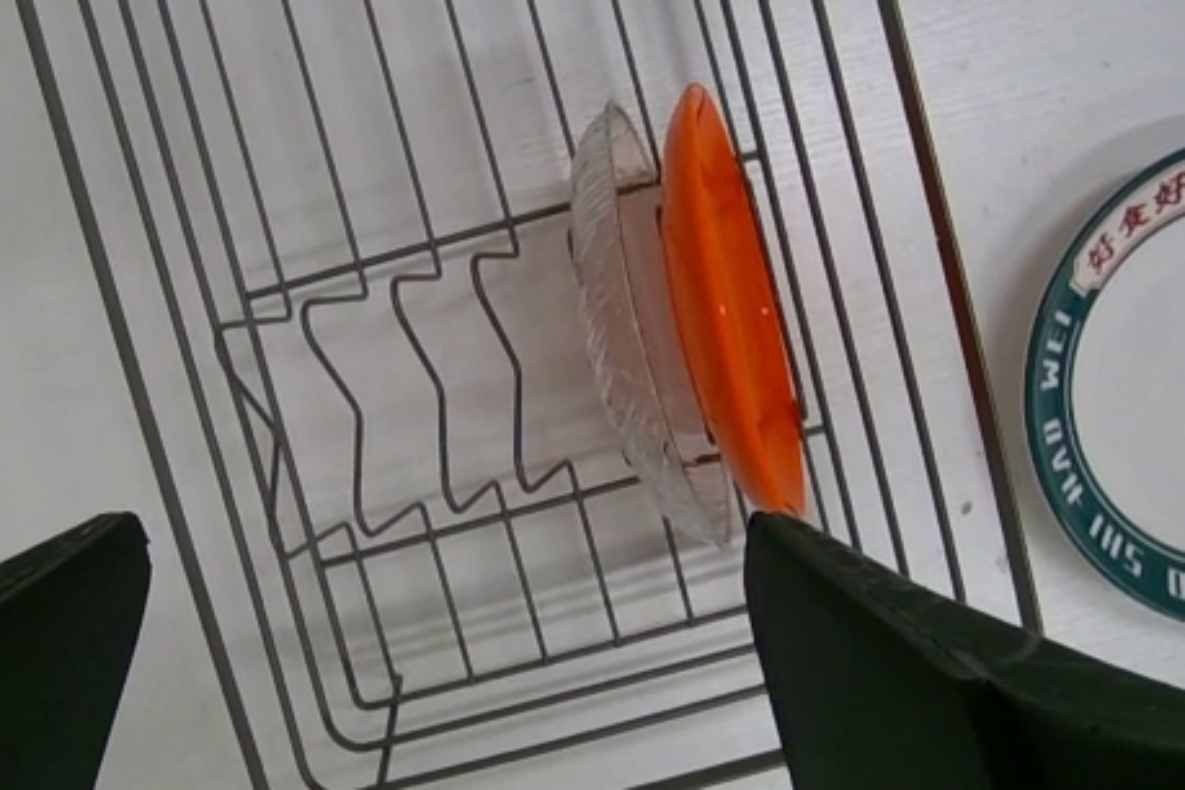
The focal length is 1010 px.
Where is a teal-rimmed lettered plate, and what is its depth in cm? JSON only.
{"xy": [1160, 373], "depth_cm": 41.0}
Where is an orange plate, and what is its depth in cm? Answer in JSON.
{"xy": [719, 274], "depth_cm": 28.5}
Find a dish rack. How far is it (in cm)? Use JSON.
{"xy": [334, 21], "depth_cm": 40.4}
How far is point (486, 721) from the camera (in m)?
0.423
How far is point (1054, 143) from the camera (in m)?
0.407
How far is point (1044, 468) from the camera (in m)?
0.397
